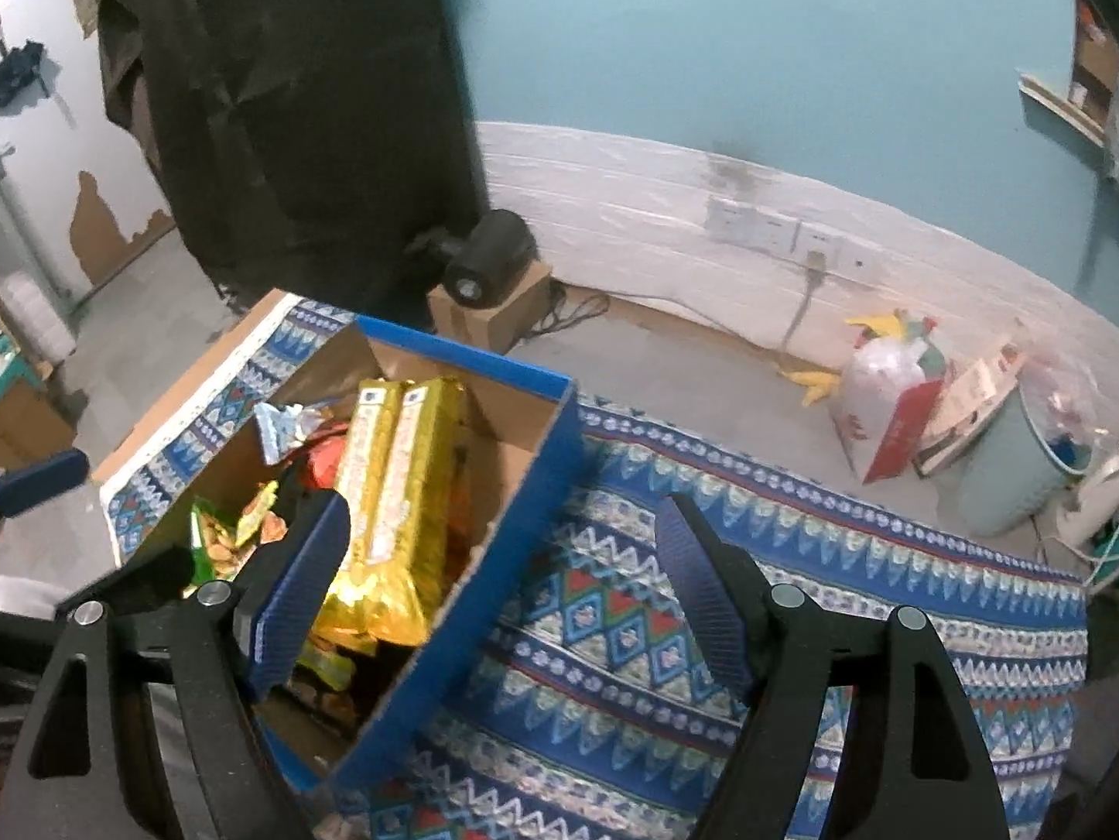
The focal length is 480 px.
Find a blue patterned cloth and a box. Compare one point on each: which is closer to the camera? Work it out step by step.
Blue patterned cloth: pixel (586, 742), depth ≈ 24.9 cm
Box: pixel (495, 330), depth ≈ 97.6 cm
Depths: 24.9 < 97.6
Closer: blue patterned cloth
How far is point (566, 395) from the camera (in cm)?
30.7
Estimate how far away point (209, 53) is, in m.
0.46
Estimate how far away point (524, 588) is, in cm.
32.8
